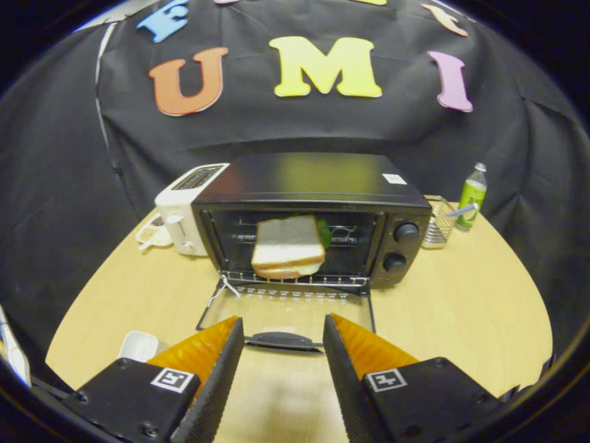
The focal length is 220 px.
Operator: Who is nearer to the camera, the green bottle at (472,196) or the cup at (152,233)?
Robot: The green bottle
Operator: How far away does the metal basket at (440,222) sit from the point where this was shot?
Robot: ~42.3 cm
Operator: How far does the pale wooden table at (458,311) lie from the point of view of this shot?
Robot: ~27.5 cm
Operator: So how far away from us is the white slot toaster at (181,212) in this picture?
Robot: ~36.5 cm
